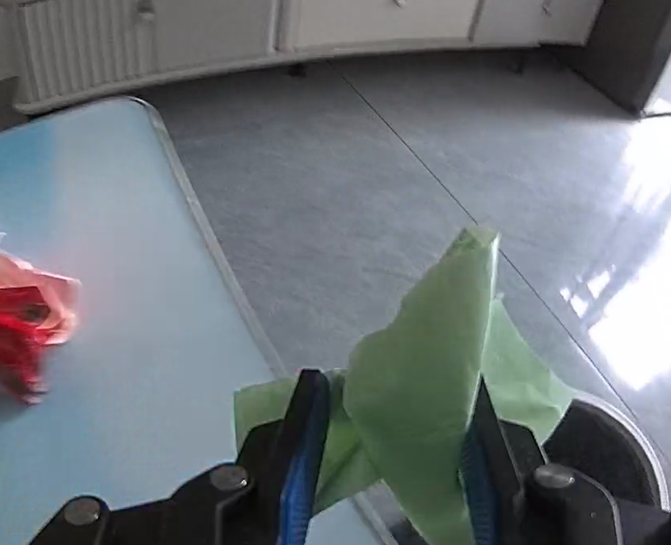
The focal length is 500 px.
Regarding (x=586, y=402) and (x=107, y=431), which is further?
(x=586, y=402)

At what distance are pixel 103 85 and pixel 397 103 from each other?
0.766m

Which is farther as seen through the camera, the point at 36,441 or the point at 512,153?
the point at 512,153

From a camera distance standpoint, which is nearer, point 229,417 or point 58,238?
point 229,417

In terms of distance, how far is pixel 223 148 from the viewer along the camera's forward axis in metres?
1.086

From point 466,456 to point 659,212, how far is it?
1382 mm

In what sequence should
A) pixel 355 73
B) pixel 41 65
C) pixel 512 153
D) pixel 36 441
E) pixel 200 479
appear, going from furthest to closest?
pixel 355 73, pixel 512 153, pixel 41 65, pixel 36 441, pixel 200 479

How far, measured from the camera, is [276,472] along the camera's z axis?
8.0 centimetres

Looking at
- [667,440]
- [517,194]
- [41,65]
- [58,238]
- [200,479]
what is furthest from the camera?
[517,194]

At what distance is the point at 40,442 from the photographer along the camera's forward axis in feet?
0.651

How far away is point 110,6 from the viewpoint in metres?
0.843

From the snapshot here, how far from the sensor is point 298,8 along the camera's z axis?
1.056 meters

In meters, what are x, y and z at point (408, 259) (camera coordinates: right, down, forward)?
(0.138, -0.025, 0.931)

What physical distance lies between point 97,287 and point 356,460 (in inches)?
8.18

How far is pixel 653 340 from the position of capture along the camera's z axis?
2.834 feet

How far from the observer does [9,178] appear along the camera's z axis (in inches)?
11.98

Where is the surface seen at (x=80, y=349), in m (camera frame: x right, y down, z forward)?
(-0.134, 0.041, 0.233)

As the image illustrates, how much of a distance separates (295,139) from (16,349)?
1.002m

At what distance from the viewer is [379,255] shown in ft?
3.050

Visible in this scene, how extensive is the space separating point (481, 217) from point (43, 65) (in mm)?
1017

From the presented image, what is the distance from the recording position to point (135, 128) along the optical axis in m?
0.351

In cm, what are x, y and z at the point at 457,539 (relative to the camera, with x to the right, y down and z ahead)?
(2.7, 6.2, 10.1)

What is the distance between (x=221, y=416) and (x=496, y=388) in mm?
145
